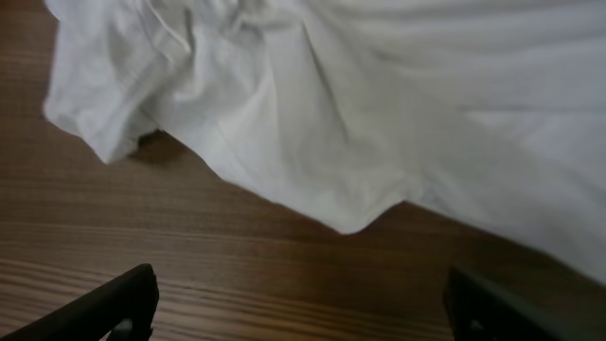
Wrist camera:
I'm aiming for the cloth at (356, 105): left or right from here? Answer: right
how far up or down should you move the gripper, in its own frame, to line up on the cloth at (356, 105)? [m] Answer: up 0.025 m
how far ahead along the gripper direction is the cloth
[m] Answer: 0.117 m
